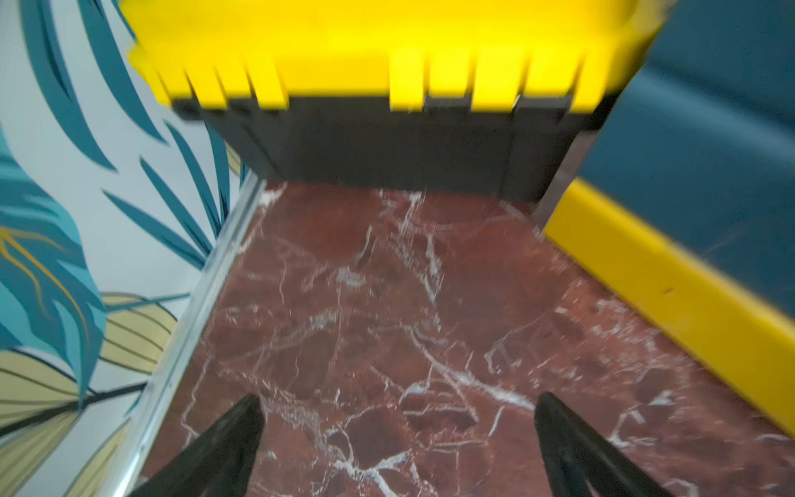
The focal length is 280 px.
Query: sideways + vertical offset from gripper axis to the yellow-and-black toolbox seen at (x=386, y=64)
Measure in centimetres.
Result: Shift 0.6 centimetres left and 10.4 centimetres up.
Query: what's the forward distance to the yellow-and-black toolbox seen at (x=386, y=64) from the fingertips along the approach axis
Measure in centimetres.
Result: 13.4 centimetres from the fingertips.
